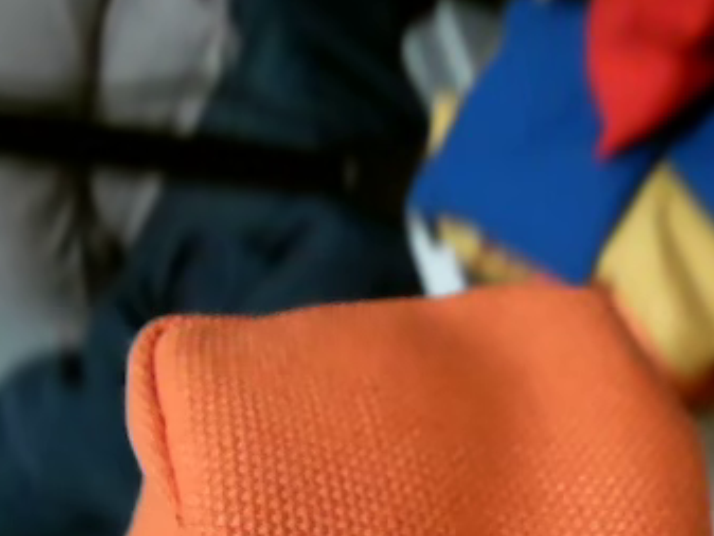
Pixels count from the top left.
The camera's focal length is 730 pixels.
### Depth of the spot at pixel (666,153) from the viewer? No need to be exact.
Approximately 17 centimeters.

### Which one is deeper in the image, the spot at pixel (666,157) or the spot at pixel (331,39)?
The spot at pixel (331,39).

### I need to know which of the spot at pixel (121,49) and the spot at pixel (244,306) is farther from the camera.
The spot at pixel (121,49).

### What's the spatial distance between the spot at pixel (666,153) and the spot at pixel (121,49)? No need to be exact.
Approximately 63 centimeters.

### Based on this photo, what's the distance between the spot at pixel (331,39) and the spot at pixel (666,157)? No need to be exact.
Approximately 45 centimeters.

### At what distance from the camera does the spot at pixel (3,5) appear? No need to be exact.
Approximately 70 centimeters.

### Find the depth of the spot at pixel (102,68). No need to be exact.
Approximately 72 centimeters.

